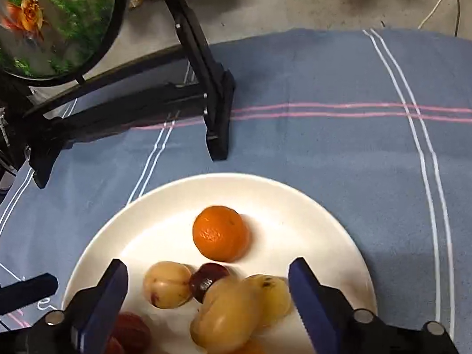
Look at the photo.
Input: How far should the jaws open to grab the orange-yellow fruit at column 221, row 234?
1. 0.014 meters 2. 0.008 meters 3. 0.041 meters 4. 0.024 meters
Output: 3
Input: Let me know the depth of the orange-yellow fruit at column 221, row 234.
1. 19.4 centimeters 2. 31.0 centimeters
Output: 1
